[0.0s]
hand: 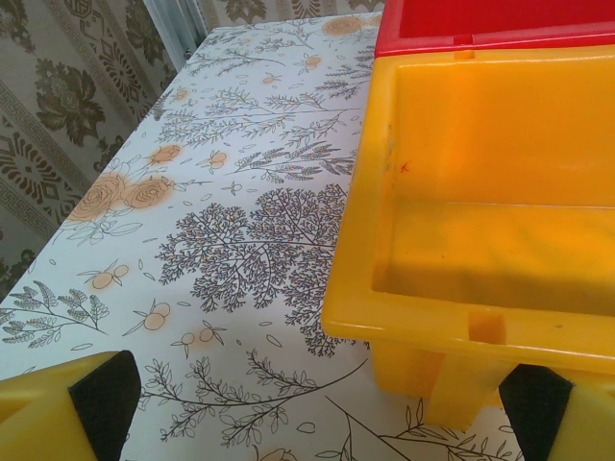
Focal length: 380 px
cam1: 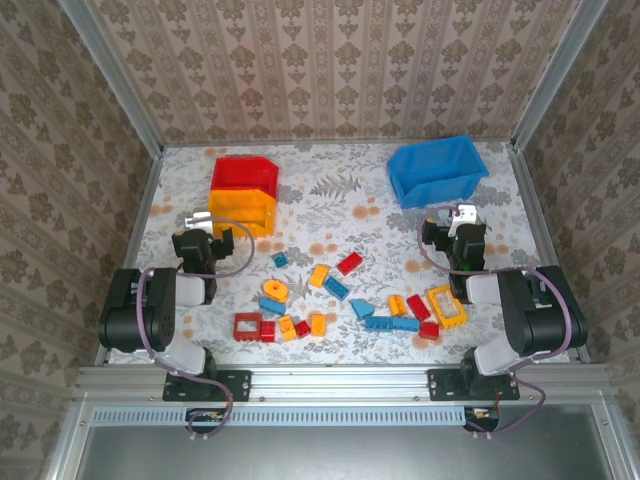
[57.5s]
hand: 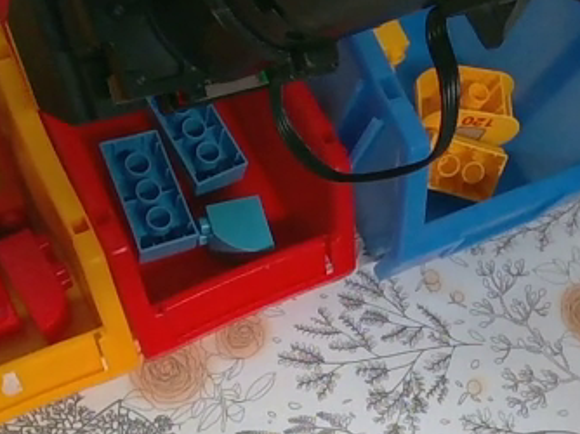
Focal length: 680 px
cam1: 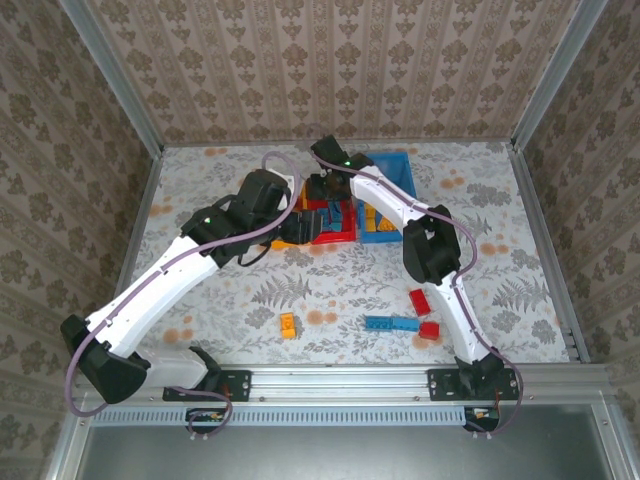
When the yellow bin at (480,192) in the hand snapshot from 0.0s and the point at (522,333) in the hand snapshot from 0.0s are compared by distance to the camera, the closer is the point at (522,333) in the hand snapshot from 0.0s.
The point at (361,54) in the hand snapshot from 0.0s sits 31 centimeters from the camera.
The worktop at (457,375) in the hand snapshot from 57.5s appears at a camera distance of 38 centimeters.
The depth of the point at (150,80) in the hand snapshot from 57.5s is 23 centimeters.
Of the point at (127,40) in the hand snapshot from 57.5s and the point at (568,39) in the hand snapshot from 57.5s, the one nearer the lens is the point at (127,40) in the hand snapshot from 57.5s.
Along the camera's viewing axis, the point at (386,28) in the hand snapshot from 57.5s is 42 centimeters out.
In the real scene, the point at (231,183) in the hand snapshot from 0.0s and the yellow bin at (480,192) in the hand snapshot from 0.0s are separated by 15 centimeters, point to point.
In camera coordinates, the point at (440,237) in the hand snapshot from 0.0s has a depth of 18 centimeters.
